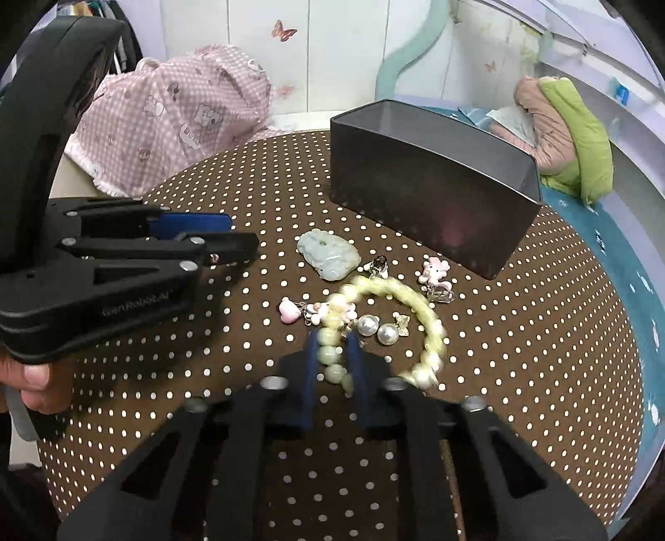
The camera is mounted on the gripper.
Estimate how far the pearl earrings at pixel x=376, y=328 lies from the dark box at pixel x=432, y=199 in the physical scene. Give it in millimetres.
86

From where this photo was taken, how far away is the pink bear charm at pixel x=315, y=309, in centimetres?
13.5

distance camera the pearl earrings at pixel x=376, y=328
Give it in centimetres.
13.1

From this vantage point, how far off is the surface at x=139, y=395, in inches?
4.0

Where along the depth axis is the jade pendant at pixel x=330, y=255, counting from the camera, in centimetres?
15.9

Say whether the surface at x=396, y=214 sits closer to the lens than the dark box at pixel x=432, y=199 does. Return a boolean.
false

